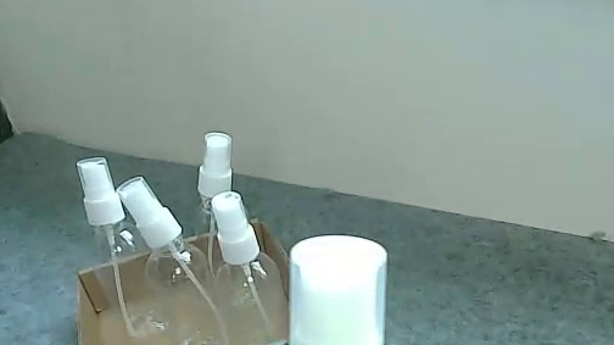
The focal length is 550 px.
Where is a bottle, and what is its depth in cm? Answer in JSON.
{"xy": [249, 289], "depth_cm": 35.1}
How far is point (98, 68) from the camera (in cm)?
62.1
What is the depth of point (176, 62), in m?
0.571
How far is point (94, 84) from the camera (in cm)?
63.8
